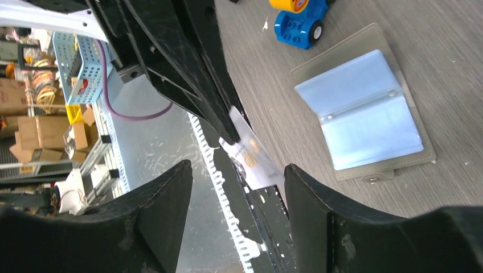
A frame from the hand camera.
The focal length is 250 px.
how long the card holder at column 351, row 87 in real life
Round it. Don't use digits.
Seven inches.
Need to know the nearer one: the card holder at column 351, row 87 or the basket at column 77, row 56.
The card holder.
What's the spatial distance between the card holder at column 351, row 87 and the basket at column 77, row 56? Round it. Don't use digits.
Twenty-nine inches.
